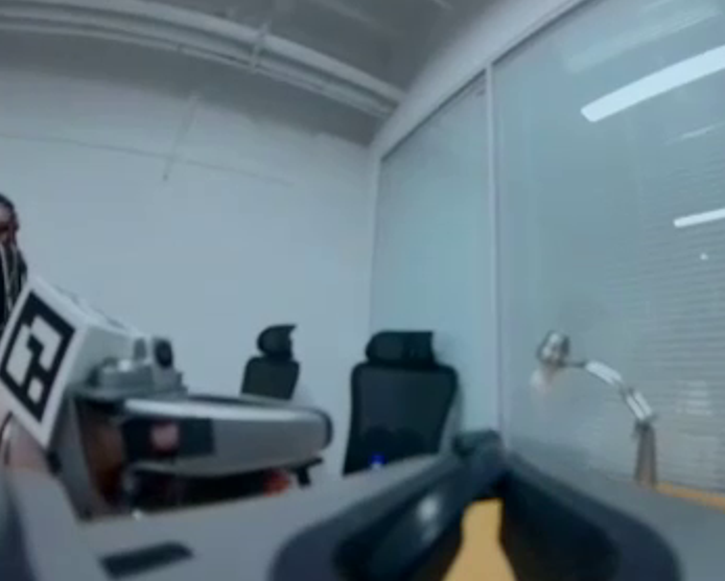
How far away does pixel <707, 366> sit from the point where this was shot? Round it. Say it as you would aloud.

thirty-nine centimetres

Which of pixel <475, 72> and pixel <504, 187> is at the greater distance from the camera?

pixel <475, 72>

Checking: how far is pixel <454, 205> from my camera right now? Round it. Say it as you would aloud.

one hundred thirty-five centimetres

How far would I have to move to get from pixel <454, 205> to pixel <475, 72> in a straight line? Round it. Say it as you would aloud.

sixty-nine centimetres

